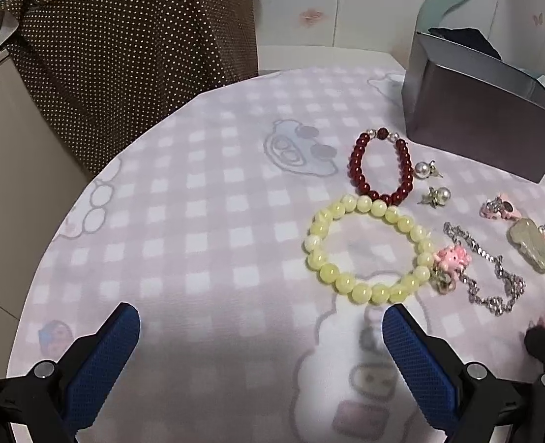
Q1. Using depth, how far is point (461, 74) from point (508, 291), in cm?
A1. 14.2

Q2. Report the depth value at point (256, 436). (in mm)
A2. 98

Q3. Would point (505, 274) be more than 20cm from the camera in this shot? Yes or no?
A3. No

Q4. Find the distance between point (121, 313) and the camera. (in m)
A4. 0.096

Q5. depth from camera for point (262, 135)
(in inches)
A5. 8.5

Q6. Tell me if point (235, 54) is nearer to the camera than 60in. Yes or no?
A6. Yes

